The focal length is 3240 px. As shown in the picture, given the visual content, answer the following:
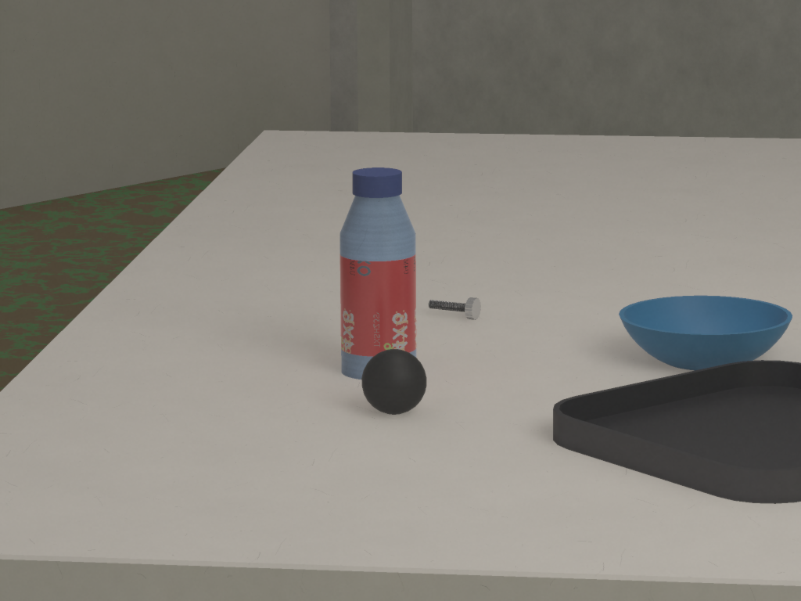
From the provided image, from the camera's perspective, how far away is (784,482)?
5.573 feet

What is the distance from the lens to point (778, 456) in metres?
1.778

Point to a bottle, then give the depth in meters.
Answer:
(376,271), 1.946 meters

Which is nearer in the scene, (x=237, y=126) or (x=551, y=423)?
(x=551, y=423)

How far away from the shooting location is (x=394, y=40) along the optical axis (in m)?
4.825

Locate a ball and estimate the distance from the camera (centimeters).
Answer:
[393, 381], 186.2 centimeters

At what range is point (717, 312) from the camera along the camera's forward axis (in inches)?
80.34

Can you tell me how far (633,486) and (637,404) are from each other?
0.489 ft

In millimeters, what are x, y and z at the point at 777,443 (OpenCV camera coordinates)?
(210, 79, 1805)

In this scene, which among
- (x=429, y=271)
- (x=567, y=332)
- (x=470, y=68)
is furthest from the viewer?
(x=470, y=68)

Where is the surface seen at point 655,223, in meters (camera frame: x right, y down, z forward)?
(0.190, -0.057, 2.417)

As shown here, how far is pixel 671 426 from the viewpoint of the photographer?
1.842m

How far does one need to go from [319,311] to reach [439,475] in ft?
1.322

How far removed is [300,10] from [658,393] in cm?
427.9

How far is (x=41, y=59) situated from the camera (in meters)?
5.679

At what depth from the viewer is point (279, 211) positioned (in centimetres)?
247.2

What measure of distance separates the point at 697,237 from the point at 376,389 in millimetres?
559

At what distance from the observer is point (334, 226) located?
241.5 cm
